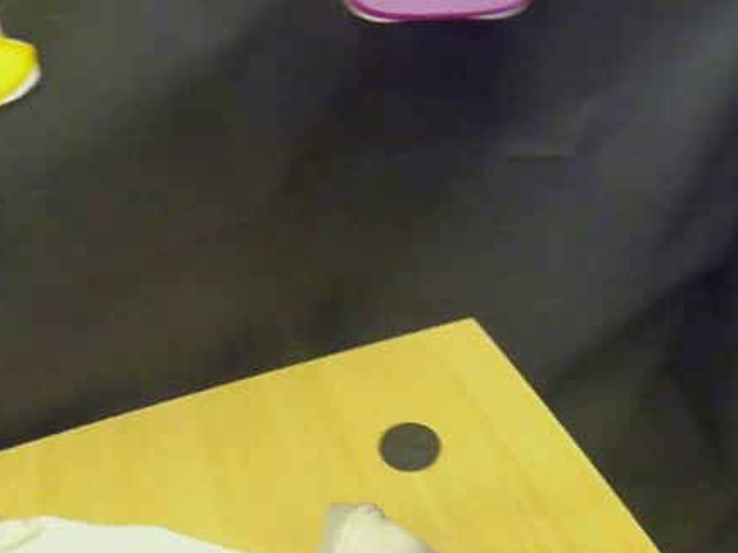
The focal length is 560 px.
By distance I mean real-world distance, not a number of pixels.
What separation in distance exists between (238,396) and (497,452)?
267 mm

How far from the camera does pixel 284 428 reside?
48.9 cm

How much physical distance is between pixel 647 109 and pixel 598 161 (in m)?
0.09

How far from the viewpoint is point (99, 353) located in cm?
46.4

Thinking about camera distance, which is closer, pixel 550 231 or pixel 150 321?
pixel 150 321

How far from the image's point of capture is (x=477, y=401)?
51.5 centimetres

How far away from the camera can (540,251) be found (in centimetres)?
57.0

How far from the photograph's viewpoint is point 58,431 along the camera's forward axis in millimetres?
491

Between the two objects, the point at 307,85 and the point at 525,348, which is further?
the point at 525,348

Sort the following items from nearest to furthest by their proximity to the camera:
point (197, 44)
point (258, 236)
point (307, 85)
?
point (197, 44) < point (307, 85) < point (258, 236)

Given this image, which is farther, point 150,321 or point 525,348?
point 525,348

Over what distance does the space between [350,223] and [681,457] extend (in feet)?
2.06

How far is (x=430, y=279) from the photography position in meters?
0.56

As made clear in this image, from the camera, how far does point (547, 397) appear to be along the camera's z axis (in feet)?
2.35

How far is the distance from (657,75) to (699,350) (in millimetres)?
431

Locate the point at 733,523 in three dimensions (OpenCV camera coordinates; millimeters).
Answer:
(527, 360, 563)

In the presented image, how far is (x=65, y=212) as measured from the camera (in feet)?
1.23

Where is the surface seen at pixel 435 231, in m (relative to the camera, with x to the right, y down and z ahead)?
(0.063, -0.051, 0.523)

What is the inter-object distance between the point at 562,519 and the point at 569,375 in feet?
1.12

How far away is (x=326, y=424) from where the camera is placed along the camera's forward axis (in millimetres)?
492

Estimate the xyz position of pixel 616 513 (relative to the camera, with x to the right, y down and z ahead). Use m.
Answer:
(0.215, 0.218, 0.384)

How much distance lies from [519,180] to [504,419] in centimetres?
26.6

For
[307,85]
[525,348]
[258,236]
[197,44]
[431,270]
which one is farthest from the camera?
[525,348]
